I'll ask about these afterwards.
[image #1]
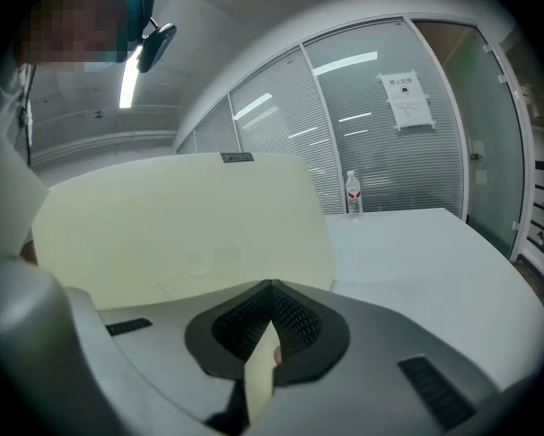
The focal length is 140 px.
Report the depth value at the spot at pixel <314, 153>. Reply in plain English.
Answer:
The z-distance from the camera to the spot at pixel <314, 153> is 1106 mm.
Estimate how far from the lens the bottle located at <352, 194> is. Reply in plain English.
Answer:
Measured from the camera, the bottle located at <352, 194> is 529 mm away.
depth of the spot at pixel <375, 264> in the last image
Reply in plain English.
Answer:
The spot at pixel <375, 264> in the last image is at a depth of 279 mm.
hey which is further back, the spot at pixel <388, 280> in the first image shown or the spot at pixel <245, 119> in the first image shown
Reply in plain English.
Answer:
Out of the spot at pixel <388, 280> in the first image shown and the spot at pixel <245, 119> in the first image shown, the one further from the camera is the spot at pixel <245, 119> in the first image shown.
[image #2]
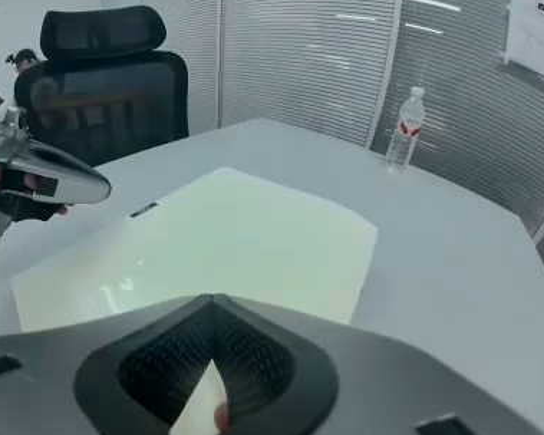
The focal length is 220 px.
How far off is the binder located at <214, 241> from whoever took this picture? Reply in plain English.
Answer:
The binder located at <214, 241> has a depth from the camera of 209 mm.
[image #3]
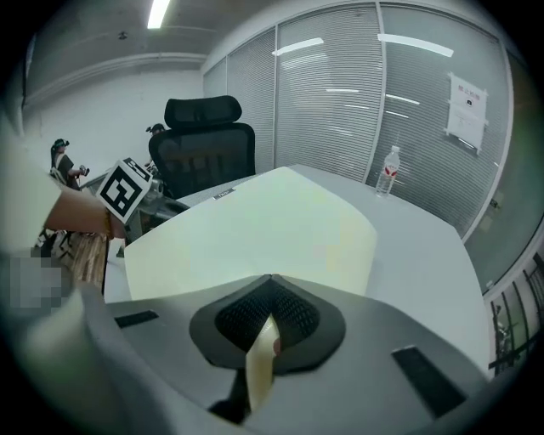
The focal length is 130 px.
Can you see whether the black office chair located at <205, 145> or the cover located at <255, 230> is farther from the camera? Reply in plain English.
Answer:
Of the black office chair located at <205, 145> and the cover located at <255, 230>, the one farther from the camera is the black office chair.
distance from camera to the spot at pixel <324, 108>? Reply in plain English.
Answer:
In camera coordinates, the spot at pixel <324, 108> has a depth of 899 mm.
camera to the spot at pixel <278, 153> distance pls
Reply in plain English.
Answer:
The spot at pixel <278, 153> sits 1461 mm from the camera.
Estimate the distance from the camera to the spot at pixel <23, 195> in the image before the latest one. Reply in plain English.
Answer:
Seen from the camera, the spot at pixel <23, 195> in the image before the latest one lies at a depth of 108 mm.
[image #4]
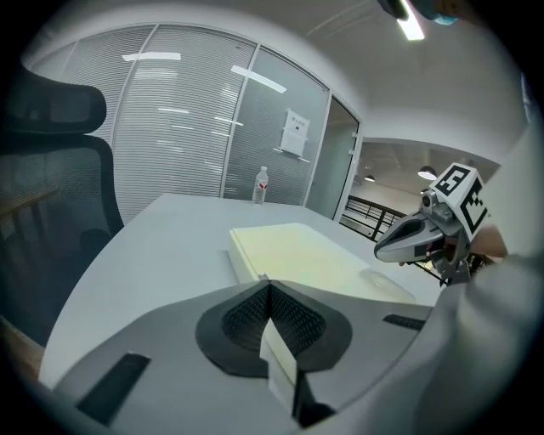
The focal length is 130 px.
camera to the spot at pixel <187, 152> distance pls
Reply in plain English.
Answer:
The camera depth at the spot at pixel <187, 152> is 895 mm.
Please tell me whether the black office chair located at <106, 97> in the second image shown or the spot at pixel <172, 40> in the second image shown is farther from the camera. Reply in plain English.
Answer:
Seen from the camera, of the black office chair located at <106, 97> in the second image shown and the spot at pixel <172, 40> in the second image shown the further one is the spot at pixel <172, 40> in the second image shown.
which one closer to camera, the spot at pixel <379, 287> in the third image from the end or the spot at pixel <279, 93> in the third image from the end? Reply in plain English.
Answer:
Looking at the spot at pixel <379, 287> in the third image from the end and the spot at pixel <279, 93> in the third image from the end, what sits nearer the lens is the spot at pixel <379, 287> in the third image from the end.
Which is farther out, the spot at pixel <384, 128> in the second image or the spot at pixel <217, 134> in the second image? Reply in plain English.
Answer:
Comparing how far the spot at pixel <384, 128> in the second image and the spot at pixel <217, 134> in the second image are from the camera, the farther is the spot at pixel <384, 128> in the second image.
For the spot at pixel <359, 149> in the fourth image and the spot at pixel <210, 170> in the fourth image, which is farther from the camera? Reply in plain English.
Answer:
Out of the spot at pixel <359, 149> in the fourth image and the spot at pixel <210, 170> in the fourth image, the one further from the camera is the spot at pixel <359, 149> in the fourth image.
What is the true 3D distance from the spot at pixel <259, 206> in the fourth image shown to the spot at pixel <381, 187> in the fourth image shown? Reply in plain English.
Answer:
The straight-line distance between the spot at pixel <259, 206> in the fourth image shown and the spot at pixel <381, 187> in the fourth image shown is 4586 mm.
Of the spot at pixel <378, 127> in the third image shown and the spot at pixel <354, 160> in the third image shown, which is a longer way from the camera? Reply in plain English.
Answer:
Comparing the spot at pixel <378, 127> in the third image shown with the spot at pixel <354, 160> in the third image shown, the object at greater depth is the spot at pixel <354, 160> in the third image shown.
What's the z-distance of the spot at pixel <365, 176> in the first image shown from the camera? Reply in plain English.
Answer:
The camera depth at the spot at pixel <365, 176> in the first image shown is 937 mm.
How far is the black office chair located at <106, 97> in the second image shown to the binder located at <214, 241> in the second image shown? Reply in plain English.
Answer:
The Euclidean distance from the black office chair located at <106, 97> in the second image shown to the binder located at <214, 241> in the second image shown measures 537 mm.
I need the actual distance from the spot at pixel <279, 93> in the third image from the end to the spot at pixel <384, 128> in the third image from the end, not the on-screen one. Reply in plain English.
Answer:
Between the spot at pixel <279, 93> in the third image from the end and the spot at pixel <384, 128> in the third image from the end, the distance is 616 mm.
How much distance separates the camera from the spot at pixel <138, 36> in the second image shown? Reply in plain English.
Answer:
The camera depth at the spot at pixel <138, 36> in the second image shown is 394 mm.
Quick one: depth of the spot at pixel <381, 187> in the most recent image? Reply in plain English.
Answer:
The estimated depth of the spot at pixel <381, 187> in the most recent image from the camera is 3338 mm.
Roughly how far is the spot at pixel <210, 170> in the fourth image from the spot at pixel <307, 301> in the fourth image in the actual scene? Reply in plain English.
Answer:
The segment joining the spot at pixel <210, 170> in the fourth image and the spot at pixel <307, 301> in the fourth image has a length of 1215 mm.
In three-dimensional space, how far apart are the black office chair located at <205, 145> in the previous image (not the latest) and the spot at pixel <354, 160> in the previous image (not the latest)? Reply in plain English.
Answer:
The vector from the black office chair located at <205, 145> in the previous image (not the latest) to the spot at pixel <354, 160> in the previous image (not the latest) has a length of 1098 mm.
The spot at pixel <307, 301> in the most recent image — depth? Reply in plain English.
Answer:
The camera sees the spot at pixel <307, 301> in the most recent image at a depth of 69 mm.
